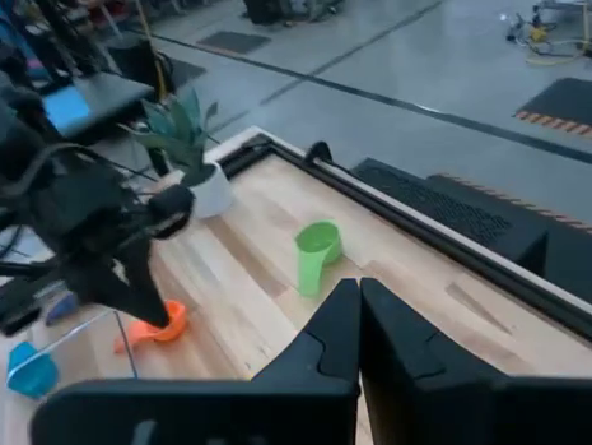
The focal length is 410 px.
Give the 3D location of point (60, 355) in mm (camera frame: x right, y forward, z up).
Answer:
(-386, 692, -218)

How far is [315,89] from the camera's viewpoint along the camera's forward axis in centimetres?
376.4

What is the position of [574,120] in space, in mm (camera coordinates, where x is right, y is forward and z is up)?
(1619, 2315, 591)

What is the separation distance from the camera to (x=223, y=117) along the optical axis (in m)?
3.918

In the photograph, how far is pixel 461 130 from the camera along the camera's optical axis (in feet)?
8.467

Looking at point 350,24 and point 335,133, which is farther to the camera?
point 350,24

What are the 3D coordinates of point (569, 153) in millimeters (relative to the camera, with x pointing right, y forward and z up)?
(1462, 2131, 367)

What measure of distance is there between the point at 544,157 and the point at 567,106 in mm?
549

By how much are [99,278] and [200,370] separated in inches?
11.03

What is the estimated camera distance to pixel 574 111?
237.6 cm

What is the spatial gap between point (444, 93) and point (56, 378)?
9.906 ft

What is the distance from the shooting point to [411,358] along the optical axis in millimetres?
64

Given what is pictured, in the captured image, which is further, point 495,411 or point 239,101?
point 239,101

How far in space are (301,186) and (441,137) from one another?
2033mm

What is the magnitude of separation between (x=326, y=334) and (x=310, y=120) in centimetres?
336.5

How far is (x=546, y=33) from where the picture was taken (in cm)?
322.7

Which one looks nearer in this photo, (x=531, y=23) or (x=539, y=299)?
(x=539, y=299)

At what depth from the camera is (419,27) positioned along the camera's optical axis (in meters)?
4.184

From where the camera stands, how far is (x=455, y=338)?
494 millimetres

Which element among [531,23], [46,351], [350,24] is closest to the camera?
[46,351]

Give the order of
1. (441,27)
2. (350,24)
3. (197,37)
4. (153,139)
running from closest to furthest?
(153,139) < (441,27) < (350,24) < (197,37)

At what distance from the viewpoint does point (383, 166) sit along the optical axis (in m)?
1.295

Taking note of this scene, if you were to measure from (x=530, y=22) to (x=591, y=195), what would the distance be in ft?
7.688
